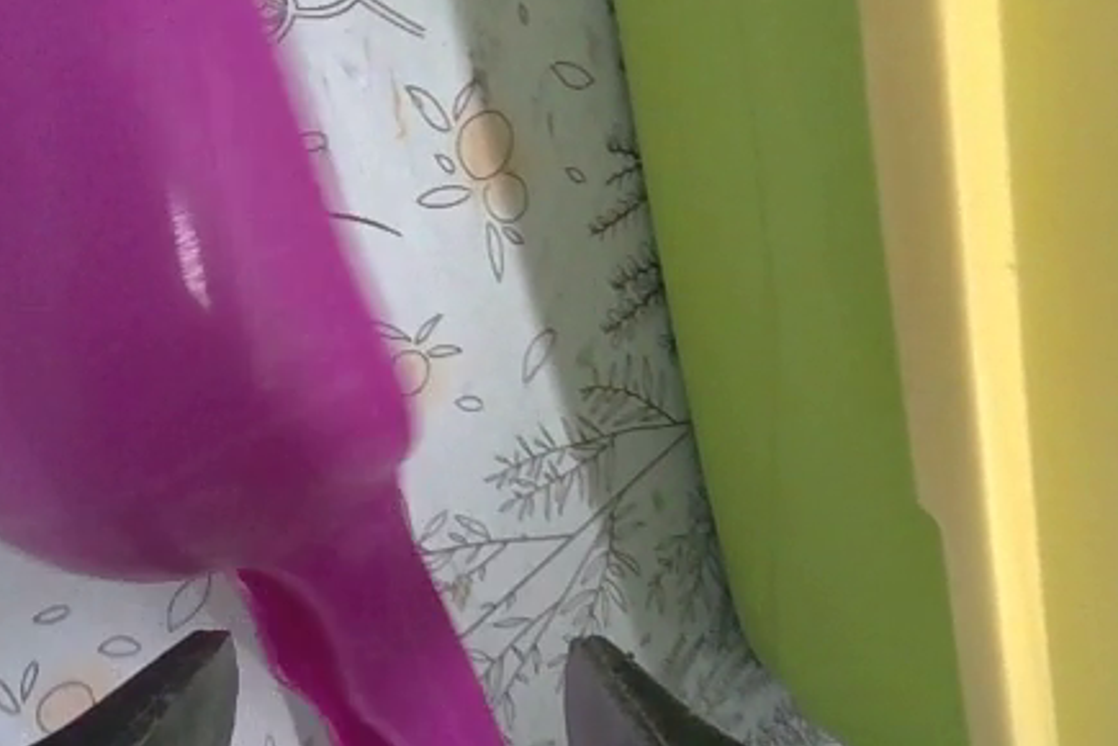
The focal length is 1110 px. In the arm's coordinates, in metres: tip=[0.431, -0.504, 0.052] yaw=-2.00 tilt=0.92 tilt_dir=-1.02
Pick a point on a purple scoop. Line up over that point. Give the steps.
Purple scoop: at (127, 343)
Going straight down, the gripper lands at: (326, 621)
Gap right in the image ≈ -0.033 m
Gap up in the image ≈ 0.041 m
Image right, in the arm's axes = (cos(yaw), sin(yaw)) = (cos(-2.00), sin(-2.00)) = (-0.416, -0.909)
Image up, in the arm's axes = (-sin(yaw), cos(yaw)) = (0.909, -0.416)
Move = gap right · image right + gap up · image up = -0.033 · (-0.416, -0.909) + 0.041 · (0.909, -0.416) = (0.051, 0.013) m
New position = tip + move = (0.431, -0.504) + (0.051, 0.013) = (0.482, -0.491) m
Length of the move = √(0.051² + 0.013²) = 0.053 m
Lined up to begin with (within 0.02 m)? 0.053 ≥ 0.02, so no
